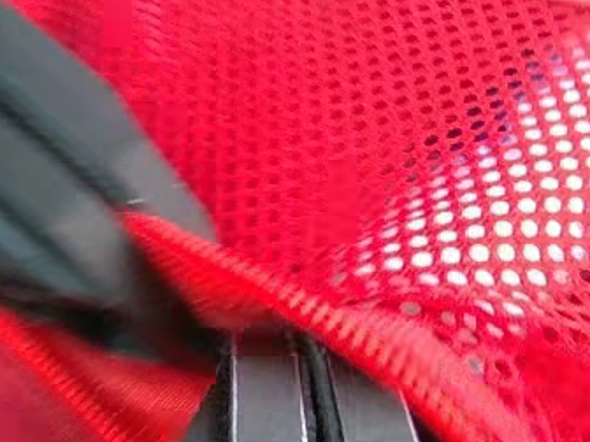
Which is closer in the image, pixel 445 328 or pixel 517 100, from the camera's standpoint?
pixel 445 328

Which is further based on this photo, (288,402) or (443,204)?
(443,204)

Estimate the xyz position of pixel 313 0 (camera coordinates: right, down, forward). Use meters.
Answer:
(0.003, -0.041, 0.137)

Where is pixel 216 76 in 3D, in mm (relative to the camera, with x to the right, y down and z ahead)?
(-14, -26, 127)

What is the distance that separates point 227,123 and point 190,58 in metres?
0.017

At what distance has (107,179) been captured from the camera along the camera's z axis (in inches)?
3.57

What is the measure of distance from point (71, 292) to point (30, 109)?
0.088 ft

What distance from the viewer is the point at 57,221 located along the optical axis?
8.6 cm

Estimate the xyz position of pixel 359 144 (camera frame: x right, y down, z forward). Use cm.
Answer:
(1.0, -1.2, 11.9)

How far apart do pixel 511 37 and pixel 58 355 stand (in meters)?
0.097

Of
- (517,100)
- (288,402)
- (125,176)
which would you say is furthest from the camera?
(517,100)

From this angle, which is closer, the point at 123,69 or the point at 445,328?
the point at 445,328

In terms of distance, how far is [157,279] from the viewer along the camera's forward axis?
8.9 centimetres

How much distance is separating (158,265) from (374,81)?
57 millimetres

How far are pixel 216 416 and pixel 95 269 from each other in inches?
1.08

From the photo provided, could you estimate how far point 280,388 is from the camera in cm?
6.9

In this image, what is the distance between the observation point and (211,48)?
13.0cm

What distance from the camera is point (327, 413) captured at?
2.69 inches

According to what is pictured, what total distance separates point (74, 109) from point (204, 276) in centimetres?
3.1

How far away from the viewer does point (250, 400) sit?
0.067 metres

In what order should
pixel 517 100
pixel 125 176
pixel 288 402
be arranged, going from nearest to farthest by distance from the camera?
pixel 288 402 < pixel 125 176 < pixel 517 100

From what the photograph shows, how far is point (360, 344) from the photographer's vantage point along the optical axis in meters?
0.072

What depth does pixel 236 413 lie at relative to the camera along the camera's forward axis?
65mm
